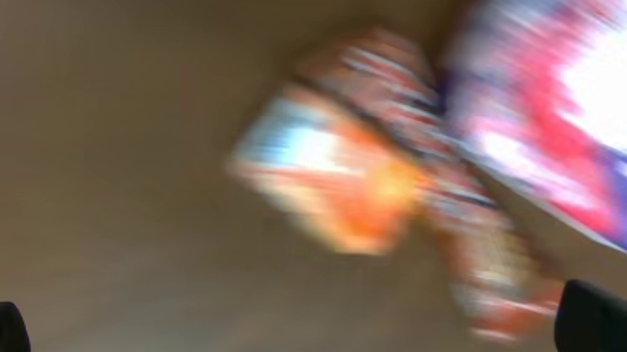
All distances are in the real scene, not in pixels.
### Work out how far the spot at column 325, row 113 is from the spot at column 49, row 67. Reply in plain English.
A string stretched from the spot at column 325, row 113 to the spot at column 49, row 67 would measure 14.4 centimeters.

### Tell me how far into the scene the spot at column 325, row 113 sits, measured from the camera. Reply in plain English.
From the viewpoint of this photo, the spot at column 325, row 113 is 26.0 centimeters away.

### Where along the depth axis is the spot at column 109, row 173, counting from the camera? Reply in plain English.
The spot at column 109, row 173 lies at roughly 26.1 centimeters from the camera.

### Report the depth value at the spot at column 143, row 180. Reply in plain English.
The spot at column 143, row 180 sits 26.3 centimeters from the camera.

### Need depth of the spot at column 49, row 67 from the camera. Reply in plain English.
The spot at column 49, row 67 is at a depth of 25.7 centimeters.

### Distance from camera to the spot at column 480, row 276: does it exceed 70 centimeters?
No

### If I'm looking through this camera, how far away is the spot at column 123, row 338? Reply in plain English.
The image puts the spot at column 123, row 338 at a depth of 26.0 centimeters.

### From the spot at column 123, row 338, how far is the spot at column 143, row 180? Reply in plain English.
The distance separating the spot at column 123, row 338 and the spot at column 143, row 180 is roughly 7.9 centimeters.

